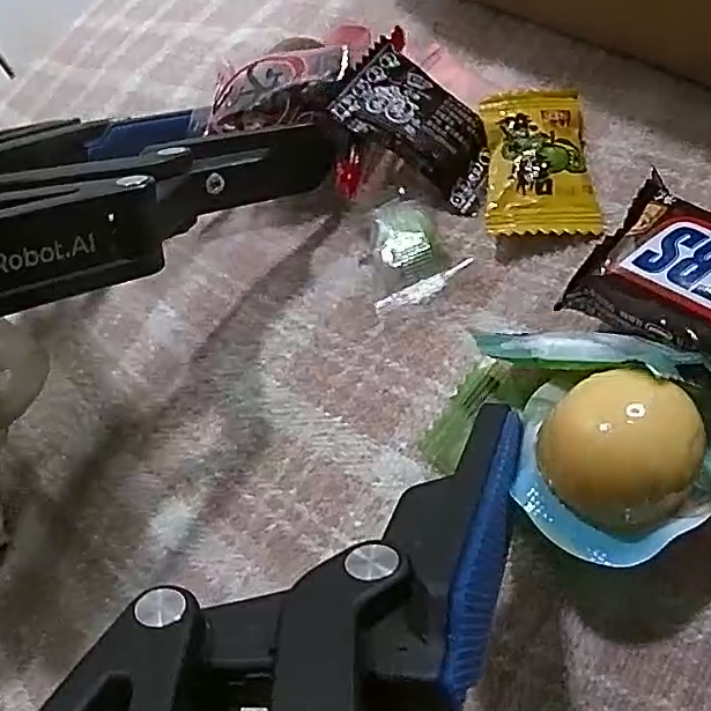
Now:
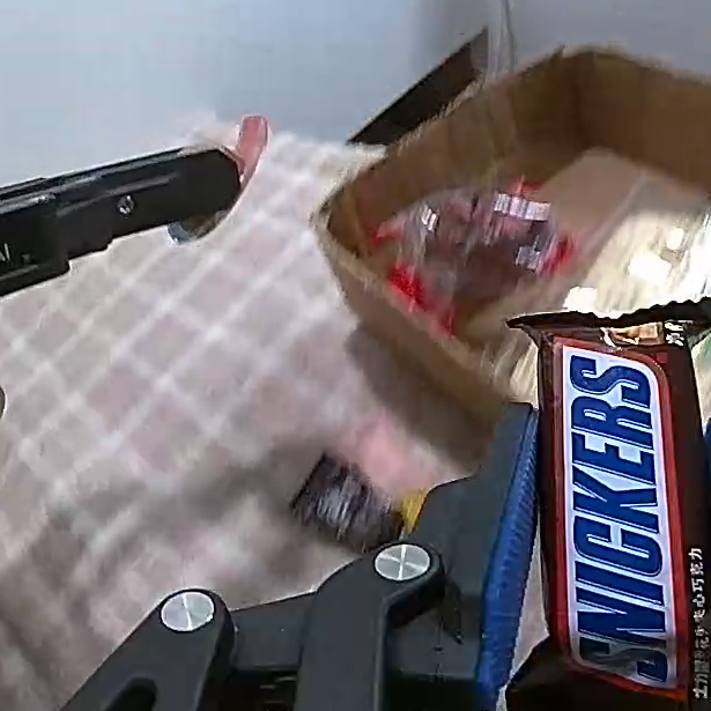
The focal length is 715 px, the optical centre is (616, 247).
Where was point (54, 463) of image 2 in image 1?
hidden
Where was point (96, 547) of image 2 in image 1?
hidden
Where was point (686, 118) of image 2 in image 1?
out of view
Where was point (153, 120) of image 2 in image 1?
out of view
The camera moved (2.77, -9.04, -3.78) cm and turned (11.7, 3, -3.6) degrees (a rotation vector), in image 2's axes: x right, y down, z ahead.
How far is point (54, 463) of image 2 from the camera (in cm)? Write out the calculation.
Match in image 1: hidden, so can't triangulate
Depth by eye ≈ 25.3 cm
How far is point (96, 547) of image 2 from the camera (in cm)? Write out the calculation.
Match in image 1: hidden, so can't triangulate
Depth by eye ≈ 22.0 cm
